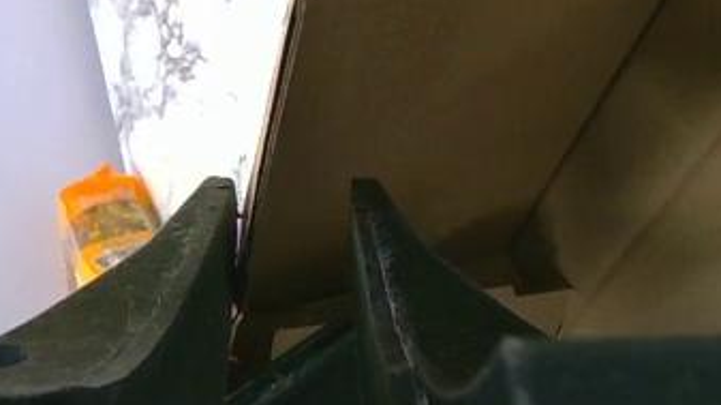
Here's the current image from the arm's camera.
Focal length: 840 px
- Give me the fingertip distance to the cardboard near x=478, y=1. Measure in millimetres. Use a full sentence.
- The separation between the fingertips and the cardboard near x=478, y=1 measures 47 millimetres.
